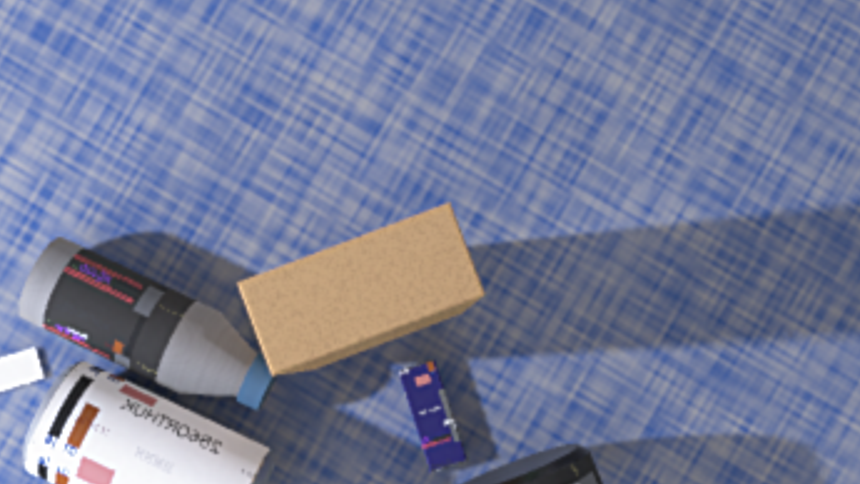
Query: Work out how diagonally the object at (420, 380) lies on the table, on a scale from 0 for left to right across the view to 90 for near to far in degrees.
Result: 72
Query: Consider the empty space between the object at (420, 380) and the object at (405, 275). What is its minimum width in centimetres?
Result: 2
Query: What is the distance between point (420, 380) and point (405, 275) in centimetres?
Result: 22
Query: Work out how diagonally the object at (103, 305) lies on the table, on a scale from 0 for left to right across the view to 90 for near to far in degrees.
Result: 25
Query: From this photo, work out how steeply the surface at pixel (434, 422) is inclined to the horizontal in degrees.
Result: 0
